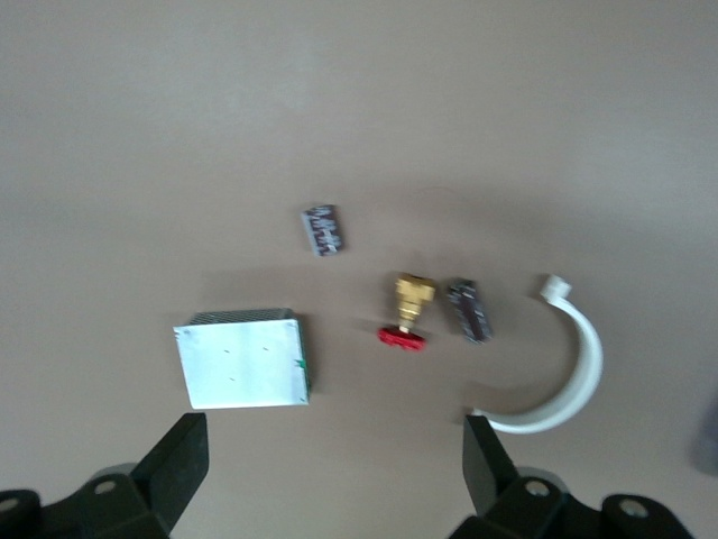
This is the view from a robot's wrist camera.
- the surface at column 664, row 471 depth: 20.4 inches
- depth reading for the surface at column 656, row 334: 18.5 inches
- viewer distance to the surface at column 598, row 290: 18.0 inches
